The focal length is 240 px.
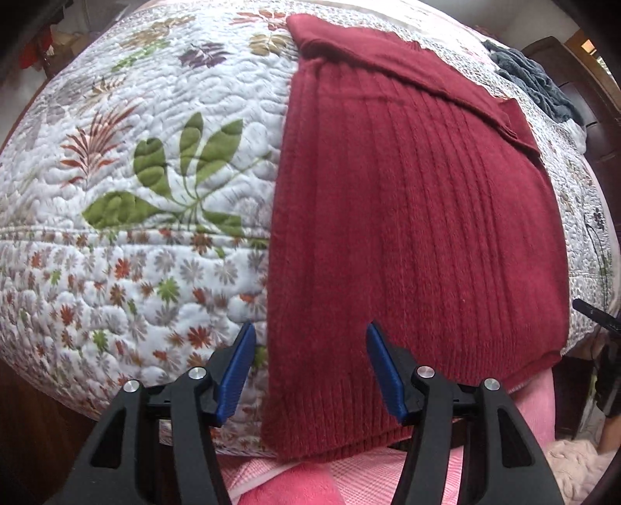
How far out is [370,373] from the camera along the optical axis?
0.134m

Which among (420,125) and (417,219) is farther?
(420,125)

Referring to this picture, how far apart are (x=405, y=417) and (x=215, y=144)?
17.4 centimetres

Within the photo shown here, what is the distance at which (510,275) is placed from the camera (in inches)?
7.52

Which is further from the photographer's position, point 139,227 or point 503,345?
point 503,345

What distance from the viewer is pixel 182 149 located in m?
0.127

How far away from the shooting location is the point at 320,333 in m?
0.129

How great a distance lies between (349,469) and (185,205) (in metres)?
0.239

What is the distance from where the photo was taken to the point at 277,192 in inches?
5.49

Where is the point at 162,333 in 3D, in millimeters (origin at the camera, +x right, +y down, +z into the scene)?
(-79, 37, 107)

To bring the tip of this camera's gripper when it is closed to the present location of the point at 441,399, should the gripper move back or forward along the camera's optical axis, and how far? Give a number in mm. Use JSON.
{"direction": "back", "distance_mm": 72}

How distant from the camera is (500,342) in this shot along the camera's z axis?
163 mm

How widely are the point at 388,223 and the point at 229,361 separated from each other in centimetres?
13.0

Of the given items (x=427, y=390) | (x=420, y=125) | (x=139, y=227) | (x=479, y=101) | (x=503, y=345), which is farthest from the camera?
(x=479, y=101)

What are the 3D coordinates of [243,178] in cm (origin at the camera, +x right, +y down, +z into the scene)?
(-4.2, -5.4, 13.9)

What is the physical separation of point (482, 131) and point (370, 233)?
288mm

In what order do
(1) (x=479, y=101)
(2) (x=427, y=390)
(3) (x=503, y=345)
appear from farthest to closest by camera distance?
(1) (x=479, y=101), (3) (x=503, y=345), (2) (x=427, y=390)

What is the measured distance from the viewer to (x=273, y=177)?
0.490ft

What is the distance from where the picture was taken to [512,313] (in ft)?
0.580

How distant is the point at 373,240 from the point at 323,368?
8.6cm

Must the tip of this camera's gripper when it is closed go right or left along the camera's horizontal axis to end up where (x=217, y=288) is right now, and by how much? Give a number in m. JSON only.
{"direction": "left", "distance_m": 0.050}

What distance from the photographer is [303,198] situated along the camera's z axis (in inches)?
5.55

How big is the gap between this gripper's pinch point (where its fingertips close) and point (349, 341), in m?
0.025

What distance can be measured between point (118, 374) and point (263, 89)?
235 millimetres

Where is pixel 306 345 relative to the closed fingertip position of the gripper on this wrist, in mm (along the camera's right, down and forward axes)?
(-2, 9, -4)

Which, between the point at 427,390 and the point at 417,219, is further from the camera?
the point at 417,219

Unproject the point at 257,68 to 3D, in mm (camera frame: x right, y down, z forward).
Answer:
(-50, -185, 164)
